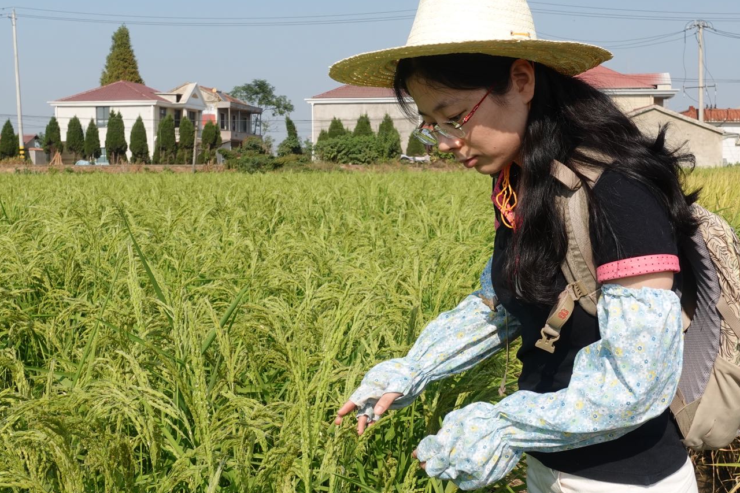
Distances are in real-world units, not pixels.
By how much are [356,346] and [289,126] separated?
1518 inches

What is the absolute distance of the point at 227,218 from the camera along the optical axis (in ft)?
17.0

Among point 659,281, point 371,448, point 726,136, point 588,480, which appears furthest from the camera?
point 726,136

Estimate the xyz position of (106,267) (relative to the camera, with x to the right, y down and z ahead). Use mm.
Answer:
(-1075, 83, 3268)

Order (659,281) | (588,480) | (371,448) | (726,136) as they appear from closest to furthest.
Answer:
(659,281), (588,480), (371,448), (726,136)

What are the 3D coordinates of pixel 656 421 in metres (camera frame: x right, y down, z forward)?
(0.48, 0.29, 1.34)

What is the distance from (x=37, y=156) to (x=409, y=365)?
173 ft

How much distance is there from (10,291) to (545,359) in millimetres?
1943

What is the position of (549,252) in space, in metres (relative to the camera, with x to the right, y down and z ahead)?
(0.29, 0.01, 1.26)

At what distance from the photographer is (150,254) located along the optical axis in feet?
12.1

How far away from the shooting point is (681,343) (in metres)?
1.15

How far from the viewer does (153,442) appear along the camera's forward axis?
5.08ft

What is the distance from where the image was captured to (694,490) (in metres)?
1.40

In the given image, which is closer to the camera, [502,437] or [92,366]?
[502,437]

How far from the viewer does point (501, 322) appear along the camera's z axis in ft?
5.26

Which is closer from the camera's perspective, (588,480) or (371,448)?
(588,480)

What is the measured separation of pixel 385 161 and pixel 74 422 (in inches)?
1263

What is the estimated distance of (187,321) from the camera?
7.10 ft

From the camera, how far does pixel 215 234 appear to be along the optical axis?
408cm

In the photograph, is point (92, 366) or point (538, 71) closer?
point (538, 71)

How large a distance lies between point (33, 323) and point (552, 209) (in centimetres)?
172

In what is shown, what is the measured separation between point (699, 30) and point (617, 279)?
4512cm

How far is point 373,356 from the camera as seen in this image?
227cm
